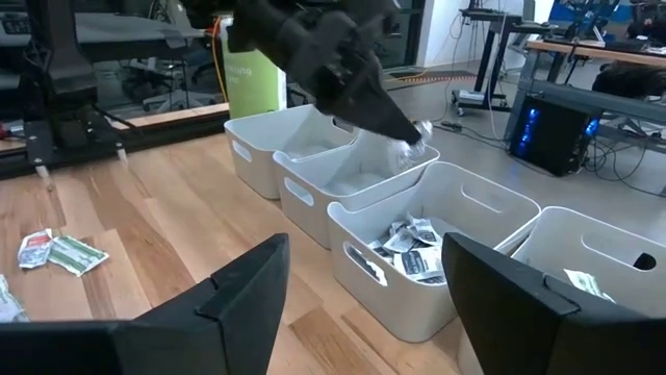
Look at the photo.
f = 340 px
[request] As pictured, are the gripper fingers to the right or the left of the green-and-white strip packet at [73, 254]?
[reply] Right.
[request] Up or down: which image direction moves the gripper toward the green-and-white strip packet at [73, 254]?
[reply] Down.
[request] Determine whether the gripper lies to the right or left of the white packet at [35, 244] in image coordinates.
[reply] Right.
